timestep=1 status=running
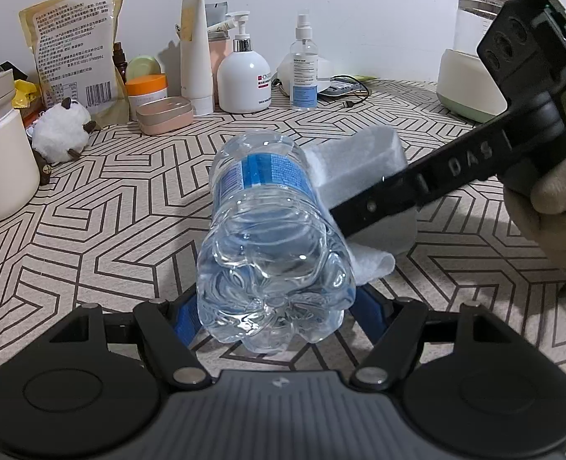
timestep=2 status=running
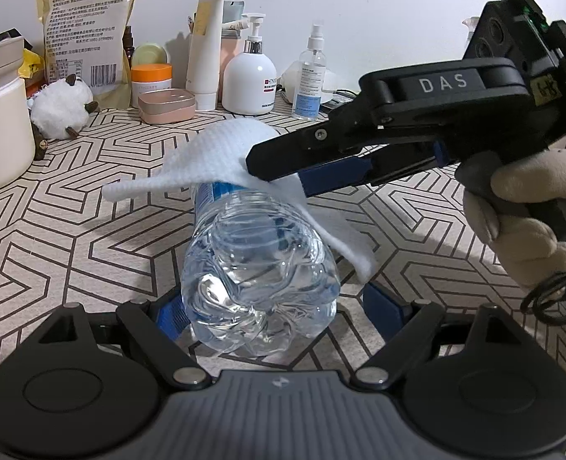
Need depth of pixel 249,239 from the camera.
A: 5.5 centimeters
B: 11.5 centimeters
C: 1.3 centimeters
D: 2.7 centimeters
B
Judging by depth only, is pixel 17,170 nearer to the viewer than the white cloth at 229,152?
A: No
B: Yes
A
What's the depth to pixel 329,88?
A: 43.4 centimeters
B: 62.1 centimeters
A
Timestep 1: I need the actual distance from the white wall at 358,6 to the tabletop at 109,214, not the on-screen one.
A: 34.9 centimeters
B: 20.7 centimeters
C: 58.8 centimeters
C
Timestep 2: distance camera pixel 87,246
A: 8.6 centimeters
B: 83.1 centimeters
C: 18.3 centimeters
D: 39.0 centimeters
C
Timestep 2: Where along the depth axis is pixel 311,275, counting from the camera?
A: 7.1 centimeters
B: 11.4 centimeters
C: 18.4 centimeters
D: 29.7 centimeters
B
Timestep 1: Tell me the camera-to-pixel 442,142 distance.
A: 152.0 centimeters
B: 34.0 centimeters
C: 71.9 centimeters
B
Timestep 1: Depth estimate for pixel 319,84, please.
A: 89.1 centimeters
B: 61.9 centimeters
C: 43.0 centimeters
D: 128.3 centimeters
C
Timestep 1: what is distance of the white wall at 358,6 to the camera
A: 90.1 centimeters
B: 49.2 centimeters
B
